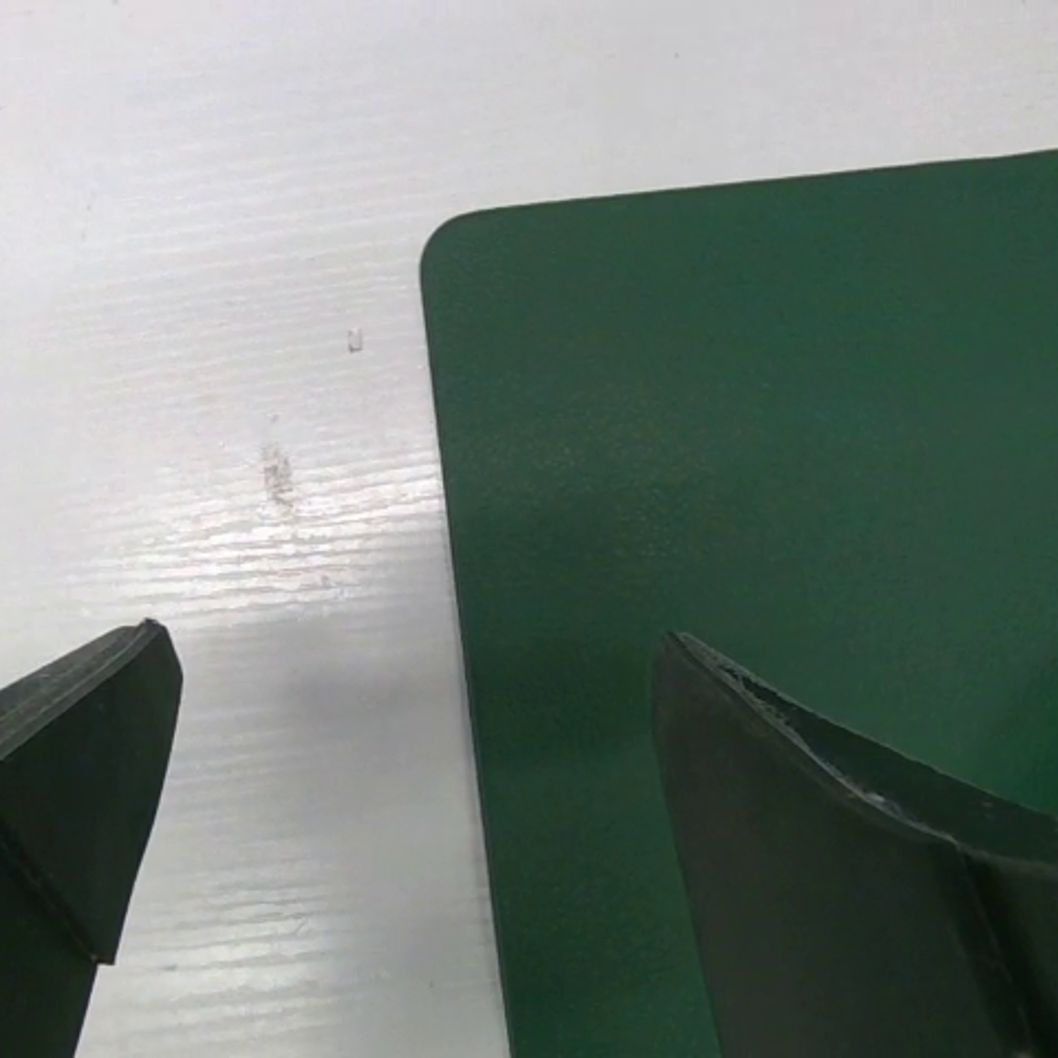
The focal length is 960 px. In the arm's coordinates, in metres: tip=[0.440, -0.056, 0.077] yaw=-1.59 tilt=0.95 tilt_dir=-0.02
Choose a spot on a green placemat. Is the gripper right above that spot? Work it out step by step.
Green placemat: at (902, 441)
Going straight down, the gripper lands at: (422, 630)
Gap right in the image ≈ 0.109 m
Gap up in the image ≈ 0.044 m
Image right, in the arm's axes = (cos(yaw), sin(yaw)) = (cos(-1.59), sin(-1.59)) = (-0.019, -1.000)
Image up, in the arm's axes = (-sin(yaw), cos(yaw)) = (1.000, -0.019)
Move = gap right * image right + gap up * image up = 0.109 * (-0.019, -1.000) + 0.044 * (1.000, -0.019) = (0.042, -0.110) m
New position = tip + move = (0.440, -0.056) + (0.042, -0.110) = (0.482, -0.166) m
Length of the move = sqrt(0.042^2 + (-0.110)^2) = 0.118 m
Lined up (within 0.02 m)? 0.118 >= 0.02, so no
